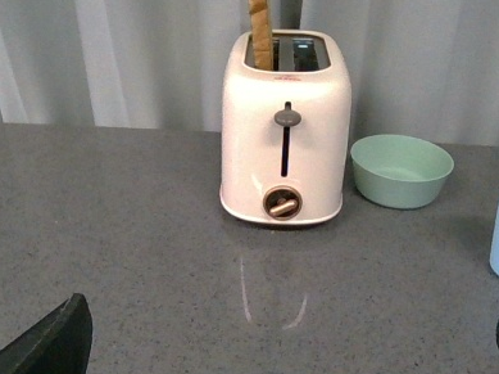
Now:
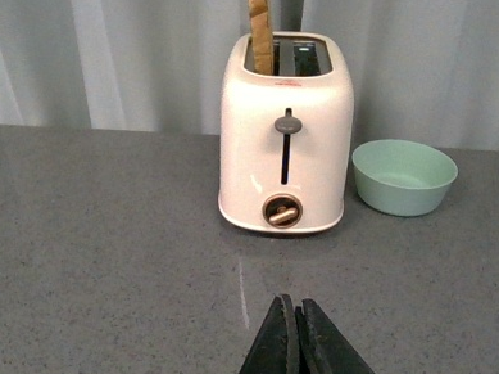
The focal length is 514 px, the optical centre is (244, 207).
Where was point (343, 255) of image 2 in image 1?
[342, 245]
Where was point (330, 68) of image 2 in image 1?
[328, 64]
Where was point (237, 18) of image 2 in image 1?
[238, 16]
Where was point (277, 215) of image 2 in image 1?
[277, 206]
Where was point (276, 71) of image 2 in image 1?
[276, 67]
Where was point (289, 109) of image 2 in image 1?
[288, 103]
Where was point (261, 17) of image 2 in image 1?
[260, 14]
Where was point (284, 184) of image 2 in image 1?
[284, 176]
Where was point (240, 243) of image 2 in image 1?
[241, 235]
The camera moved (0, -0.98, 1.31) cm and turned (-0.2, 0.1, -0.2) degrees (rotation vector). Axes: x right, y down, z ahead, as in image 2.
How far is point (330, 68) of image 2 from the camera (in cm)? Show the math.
Match in image 1: (328, 64)
Lens distortion: small
With the camera's turn undone = (328, 64) rotated by (0.2, -0.1, 0.2) degrees = (328, 62)
Shift in y = 62 − 68 = -6 px, too small to triangulate
Depth ≈ 51.7 cm
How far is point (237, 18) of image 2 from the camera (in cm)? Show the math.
Match in image 1: (238, 16)
Lens distortion: small
With the camera's turn undone = (238, 16) rotated by (0.2, -0.1, 0.2) degrees = (238, 14)
Shift in y = 14 − 18 = -4 px, too small to triangulate
Depth ≈ 64.5 cm
